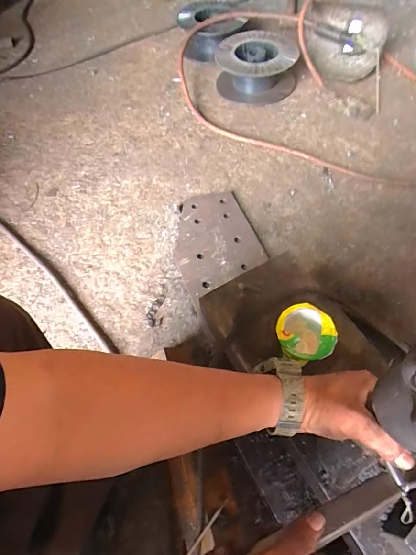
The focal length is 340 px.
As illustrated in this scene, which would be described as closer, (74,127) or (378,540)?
(378,540)

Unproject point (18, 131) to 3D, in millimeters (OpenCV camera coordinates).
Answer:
(-572, -442, 1038)

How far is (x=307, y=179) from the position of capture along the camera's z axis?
3.032 feet

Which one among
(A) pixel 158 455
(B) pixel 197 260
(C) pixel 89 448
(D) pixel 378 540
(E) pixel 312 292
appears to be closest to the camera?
(C) pixel 89 448

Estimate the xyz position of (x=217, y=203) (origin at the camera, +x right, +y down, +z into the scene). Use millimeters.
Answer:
(24, -193, 889)

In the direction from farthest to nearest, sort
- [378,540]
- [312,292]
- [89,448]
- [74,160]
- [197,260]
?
[74,160] > [197,260] > [312,292] > [378,540] > [89,448]

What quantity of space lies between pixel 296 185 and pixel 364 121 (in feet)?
1.098

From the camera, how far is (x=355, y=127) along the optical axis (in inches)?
39.71

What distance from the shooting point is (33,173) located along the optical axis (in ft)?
3.129

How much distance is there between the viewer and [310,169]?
36.99 inches

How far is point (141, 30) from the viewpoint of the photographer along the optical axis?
143.0 centimetres

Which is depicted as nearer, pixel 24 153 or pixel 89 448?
pixel 89 448

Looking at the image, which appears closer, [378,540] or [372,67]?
[378,540]

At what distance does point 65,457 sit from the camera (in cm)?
23.5

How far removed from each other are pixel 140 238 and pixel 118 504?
558 millimetres

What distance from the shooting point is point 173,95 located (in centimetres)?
112.0

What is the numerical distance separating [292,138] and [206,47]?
50.7 cm

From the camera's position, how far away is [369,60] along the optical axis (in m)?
1.088

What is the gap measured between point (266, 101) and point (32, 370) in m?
1.185

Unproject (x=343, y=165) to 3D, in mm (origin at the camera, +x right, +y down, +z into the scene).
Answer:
(370, -305, 937)

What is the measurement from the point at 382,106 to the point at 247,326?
0.909 meters

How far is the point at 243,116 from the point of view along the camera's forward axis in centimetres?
105.7

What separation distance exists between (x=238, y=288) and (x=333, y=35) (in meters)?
1.068
